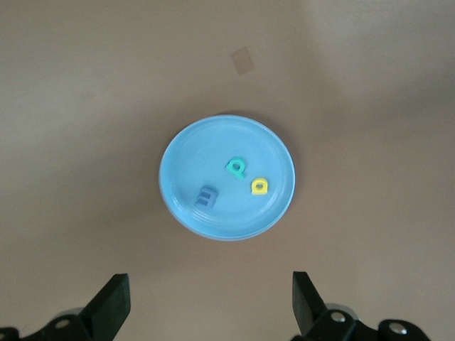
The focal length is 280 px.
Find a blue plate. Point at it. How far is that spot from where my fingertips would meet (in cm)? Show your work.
Where the fingertips would meet: at (212, 277), depth: about 16.4 cm
Blue plate: at (228, 175), depth: about 41.9 cm
Forward = object depth - fingertip depth = 41.9 - 16.4 = 25.5 cm
Right of the fingertips: about 0.9 cm
Down from the fingertips: about -5.9 cm
Straight-line distance = sqrt(forward^2 + right^2 + down^2) = sqrt(25.5^2 + 0.9^2 + (-5.9)^2) = 26.2 cm
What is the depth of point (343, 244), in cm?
46.2
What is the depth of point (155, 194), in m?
0.44
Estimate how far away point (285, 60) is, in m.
0.36
